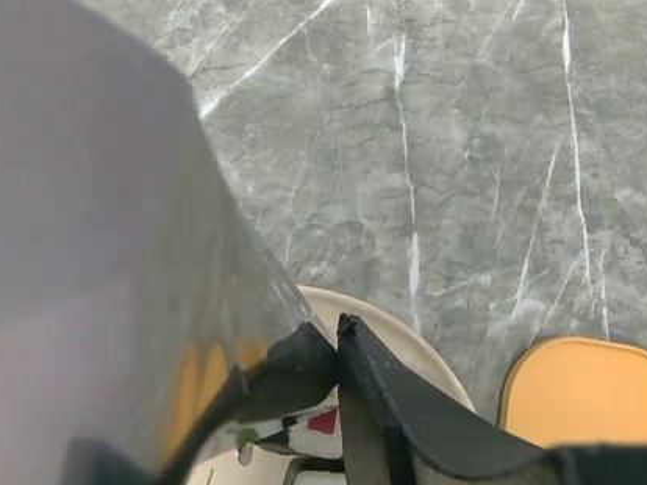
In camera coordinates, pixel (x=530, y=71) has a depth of 13.8 inches.
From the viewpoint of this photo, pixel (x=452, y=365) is 12.6 inches away.
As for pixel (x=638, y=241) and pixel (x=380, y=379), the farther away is pixel (x=638, y=241).
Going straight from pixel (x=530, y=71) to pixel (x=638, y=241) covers 4.4 inches.
